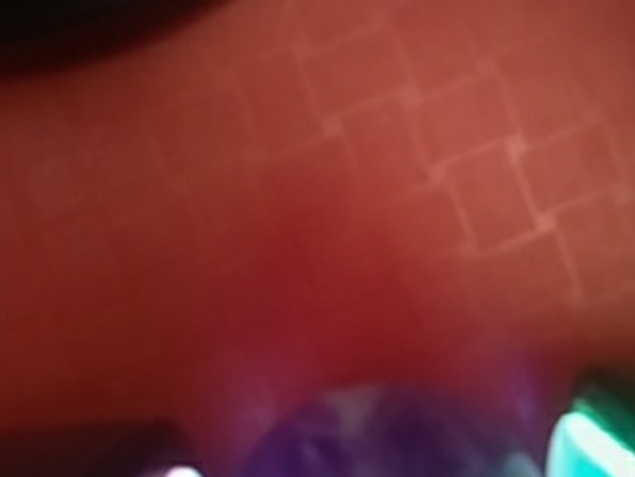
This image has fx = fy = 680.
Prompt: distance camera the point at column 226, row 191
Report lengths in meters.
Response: ~0.067 m

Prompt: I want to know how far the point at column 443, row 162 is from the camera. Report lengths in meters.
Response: ~0.065 m

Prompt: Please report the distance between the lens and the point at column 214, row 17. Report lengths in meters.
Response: ~0.066 m

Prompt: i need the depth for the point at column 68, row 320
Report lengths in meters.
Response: ~0.069 m

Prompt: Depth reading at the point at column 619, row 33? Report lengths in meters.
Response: ~0.063 m

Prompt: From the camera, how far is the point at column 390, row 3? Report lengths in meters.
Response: ~0.065 m

